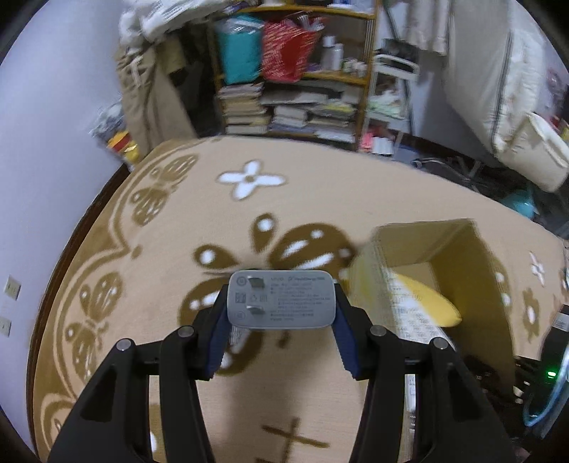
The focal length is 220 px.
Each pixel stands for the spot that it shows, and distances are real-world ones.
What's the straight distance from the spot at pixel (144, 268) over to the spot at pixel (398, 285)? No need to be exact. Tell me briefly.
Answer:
Roughly 333 mm.
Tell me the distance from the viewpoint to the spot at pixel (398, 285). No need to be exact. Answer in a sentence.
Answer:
That's 213 mm.
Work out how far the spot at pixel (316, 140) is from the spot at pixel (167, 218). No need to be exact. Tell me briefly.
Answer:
Approximately 935 mm.
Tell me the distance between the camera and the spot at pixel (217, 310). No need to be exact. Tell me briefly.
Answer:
Roughly 92 mm.
